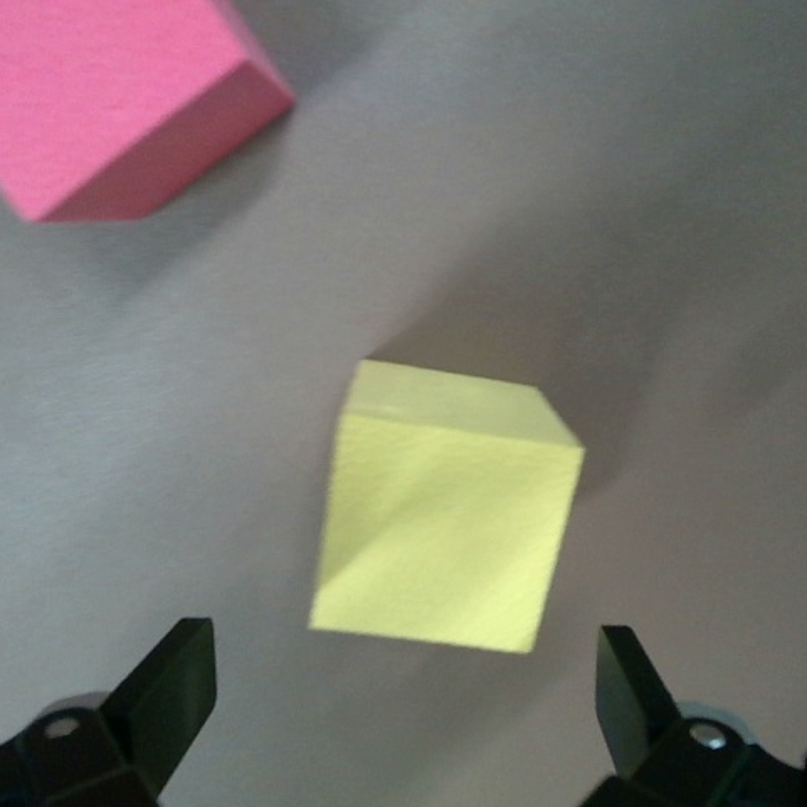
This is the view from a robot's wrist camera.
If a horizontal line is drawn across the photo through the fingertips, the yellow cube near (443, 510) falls above it.
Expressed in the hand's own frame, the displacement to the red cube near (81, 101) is 0.064 m left, 0.128 m up and 0.022 m back.
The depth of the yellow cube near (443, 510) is 0.160 m.
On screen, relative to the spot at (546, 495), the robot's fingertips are lower.
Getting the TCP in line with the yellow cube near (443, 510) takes 0.009 m right and 0.038 m up.
